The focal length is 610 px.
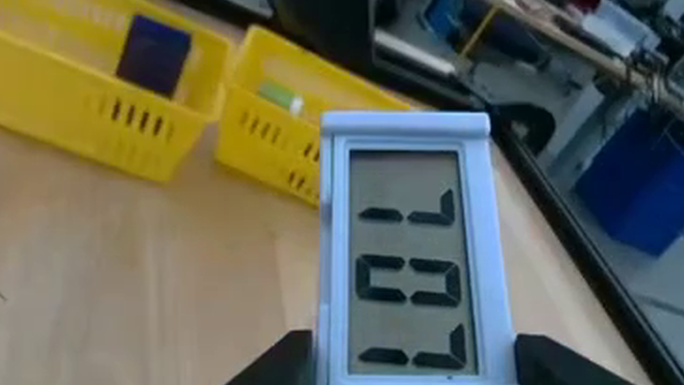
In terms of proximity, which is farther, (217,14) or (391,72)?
(391,72)

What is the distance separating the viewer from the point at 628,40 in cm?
265.3

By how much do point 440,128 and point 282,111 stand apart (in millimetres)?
242

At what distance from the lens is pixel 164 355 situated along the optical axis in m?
0.255

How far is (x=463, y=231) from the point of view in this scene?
113mm

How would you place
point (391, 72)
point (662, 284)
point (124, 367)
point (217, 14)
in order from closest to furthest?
point (124, 367), point (217, 14), point (391, 72), point (662, 284)

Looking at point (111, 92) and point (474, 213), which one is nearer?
point (474, 213)

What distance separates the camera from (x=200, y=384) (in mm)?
251

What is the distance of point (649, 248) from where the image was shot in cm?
318.0

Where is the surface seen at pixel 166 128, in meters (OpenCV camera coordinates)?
(-0.090, -0.032, 0.317)

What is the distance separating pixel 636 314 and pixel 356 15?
0.349 meters

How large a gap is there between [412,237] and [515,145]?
1.929 feet

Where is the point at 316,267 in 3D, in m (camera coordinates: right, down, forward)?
(-0.015, 0.044, 0.353)

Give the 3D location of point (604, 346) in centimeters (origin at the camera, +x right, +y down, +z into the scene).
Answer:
(19.9, 11.7, 44.6)

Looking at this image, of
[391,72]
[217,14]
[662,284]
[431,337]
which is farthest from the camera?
[662,284]

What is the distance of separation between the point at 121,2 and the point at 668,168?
9.783ft

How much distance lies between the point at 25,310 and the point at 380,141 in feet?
0.615

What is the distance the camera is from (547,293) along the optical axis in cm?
46.7

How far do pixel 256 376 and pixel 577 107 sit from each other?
3.449 m

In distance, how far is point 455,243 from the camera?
0.112m

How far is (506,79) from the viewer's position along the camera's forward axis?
357.1 cm

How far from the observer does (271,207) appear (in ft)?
1.246

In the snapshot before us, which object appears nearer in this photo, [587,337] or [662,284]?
[587,337]
